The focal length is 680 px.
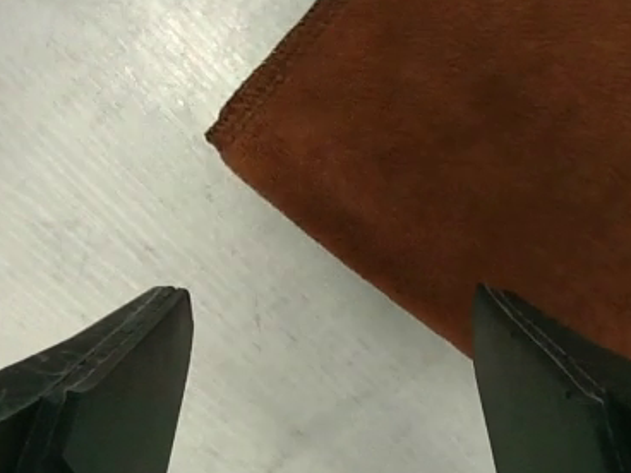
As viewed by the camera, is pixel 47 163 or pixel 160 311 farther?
pixel 47 163

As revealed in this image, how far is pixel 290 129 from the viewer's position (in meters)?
0.192

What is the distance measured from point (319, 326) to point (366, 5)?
0.103 m

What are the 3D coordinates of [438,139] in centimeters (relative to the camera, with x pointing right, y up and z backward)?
(3.4, 2.7, -18.5)

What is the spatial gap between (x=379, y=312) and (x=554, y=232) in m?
0.061

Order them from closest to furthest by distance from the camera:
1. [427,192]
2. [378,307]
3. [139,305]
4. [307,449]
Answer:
[139,305]
[427,192]
[378,307]
[307,449]

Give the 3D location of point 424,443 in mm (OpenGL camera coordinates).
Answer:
(38, -71, -234)

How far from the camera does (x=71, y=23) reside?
20.1 centimetres

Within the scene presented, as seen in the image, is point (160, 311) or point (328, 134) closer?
point (160, 311)

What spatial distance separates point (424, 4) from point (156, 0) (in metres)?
0.078

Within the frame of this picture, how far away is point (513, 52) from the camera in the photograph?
0.564 feet

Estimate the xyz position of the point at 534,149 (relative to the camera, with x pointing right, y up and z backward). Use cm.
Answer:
(5.9, 2.4, -18.1)

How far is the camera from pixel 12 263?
23.5 centimetres

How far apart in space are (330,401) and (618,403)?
0.161 meters

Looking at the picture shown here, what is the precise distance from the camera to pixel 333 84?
0.605 ft

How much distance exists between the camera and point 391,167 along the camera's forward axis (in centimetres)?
19.2

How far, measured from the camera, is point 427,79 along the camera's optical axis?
179 mm

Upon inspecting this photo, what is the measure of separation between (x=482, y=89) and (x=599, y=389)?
10.9cm

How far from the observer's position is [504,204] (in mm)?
189

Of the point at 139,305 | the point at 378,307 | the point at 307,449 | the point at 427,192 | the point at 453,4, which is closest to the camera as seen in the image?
the point at 139,305

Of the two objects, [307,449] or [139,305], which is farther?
[307,449]

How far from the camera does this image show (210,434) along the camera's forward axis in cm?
24.7

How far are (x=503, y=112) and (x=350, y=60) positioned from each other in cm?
4.3
